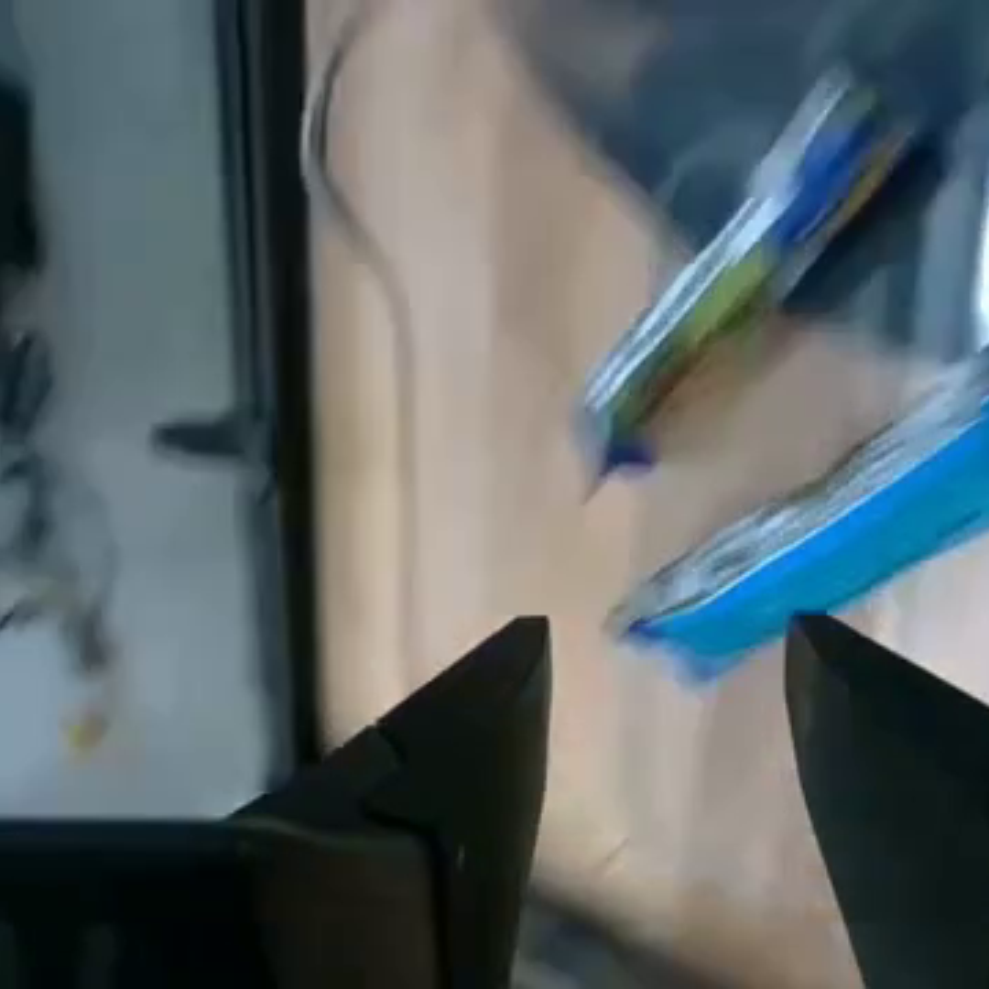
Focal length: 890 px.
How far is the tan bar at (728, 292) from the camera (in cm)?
24.6
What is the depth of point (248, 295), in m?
0.352
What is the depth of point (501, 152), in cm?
27.9
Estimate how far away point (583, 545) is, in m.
0.291
